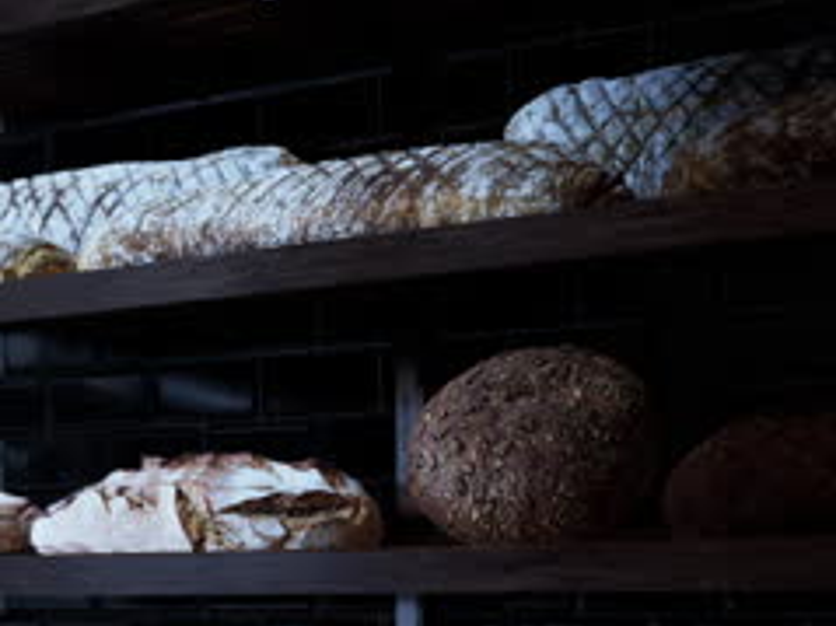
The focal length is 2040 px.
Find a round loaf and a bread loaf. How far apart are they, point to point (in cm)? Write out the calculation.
Round loaf: at (533, 449), depth ≈ 172.4 cm
Bread loaf: at (348, 201), depth ≈ 179.5 cm
Difference in the image plane ≈ 27.6 cm
Depth difference = 179.5 - 172.4 = 7.1 cm
Total distance = sqrt(difference in the image plane^2 + depth difference^2) = sqrt(27.6^2 + 7.1^2) = 28.5 cm
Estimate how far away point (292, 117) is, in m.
2.19
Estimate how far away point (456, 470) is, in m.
1.76
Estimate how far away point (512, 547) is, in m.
1.69
